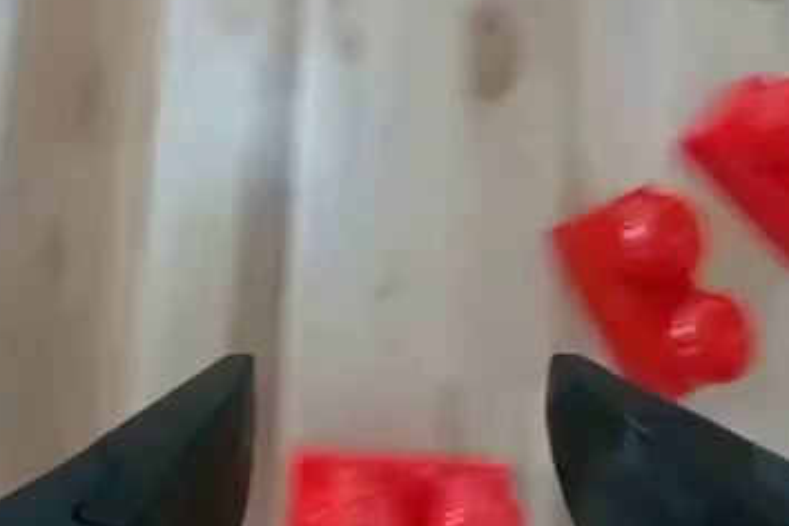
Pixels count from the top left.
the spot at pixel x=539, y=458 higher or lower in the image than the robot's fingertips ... Lower
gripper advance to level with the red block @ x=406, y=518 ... 6.2 centimeters
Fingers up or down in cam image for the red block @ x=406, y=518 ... Down
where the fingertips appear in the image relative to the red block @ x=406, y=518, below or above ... Above
